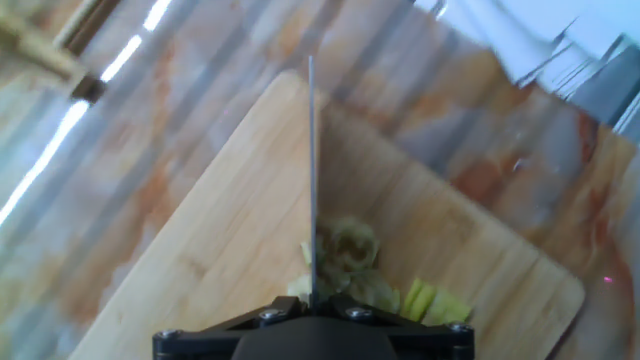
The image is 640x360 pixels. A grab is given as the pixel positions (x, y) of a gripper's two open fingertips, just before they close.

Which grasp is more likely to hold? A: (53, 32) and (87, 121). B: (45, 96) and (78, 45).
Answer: B

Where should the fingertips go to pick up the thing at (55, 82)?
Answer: [[32, 116], [103, 34]]

